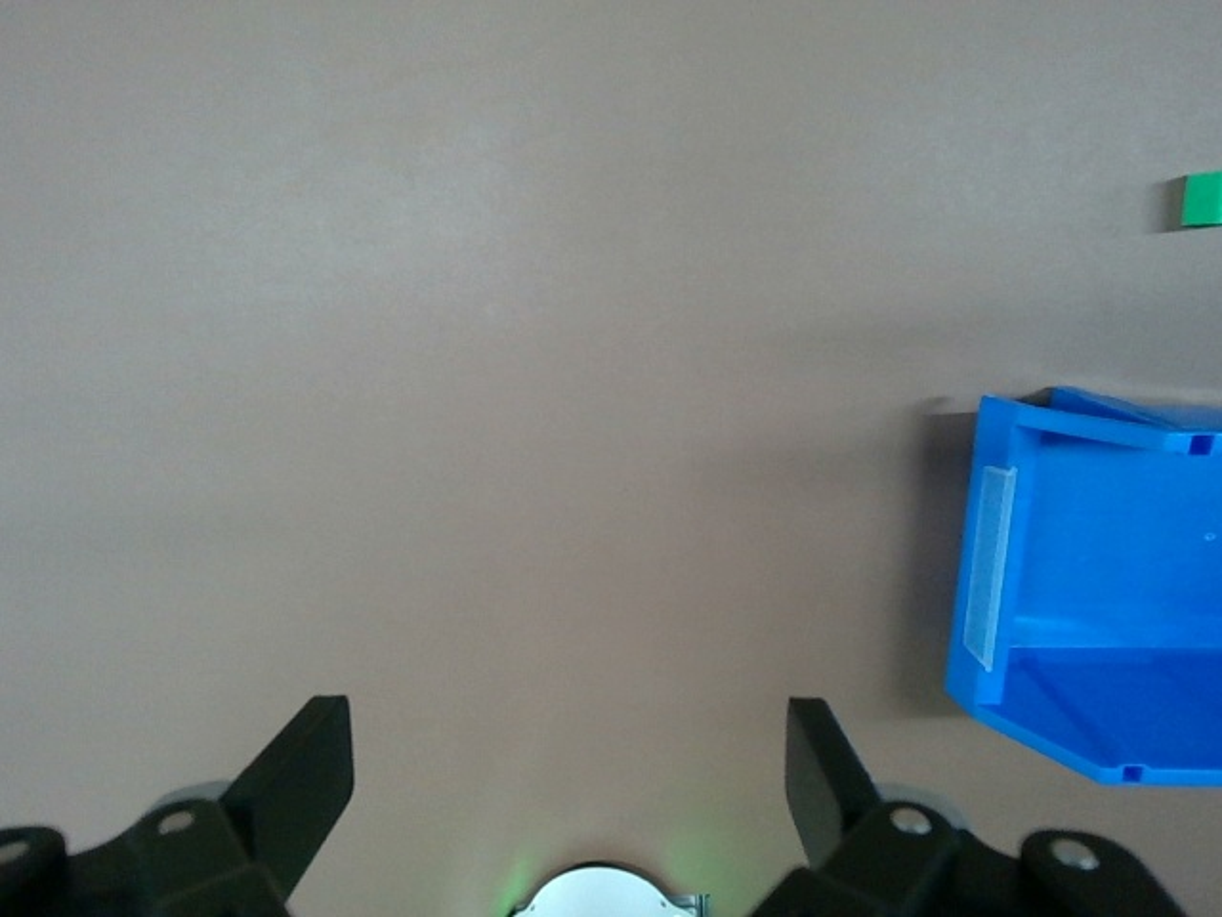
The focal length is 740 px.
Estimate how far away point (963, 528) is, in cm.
58.9
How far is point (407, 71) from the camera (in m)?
0.520
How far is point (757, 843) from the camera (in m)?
0.678
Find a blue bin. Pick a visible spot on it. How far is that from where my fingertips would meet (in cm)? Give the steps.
Where the fingertips would meet: at (570, 746), depth ≈ 16.4 cm
Blue bin: at (1089, 606), depth ≈ 60.2 cm
Forward = object depth − fingertip depth = 60.2 − 16.4 = 43.8 cm
Right of the fingertips ≈ 39.8 cm
Down from the fingertips ≈ 5.3 cm
Distance = √(forward² + right² + down²) = √(43.8² + 39.8² + 5.3²) = 59.4 cm
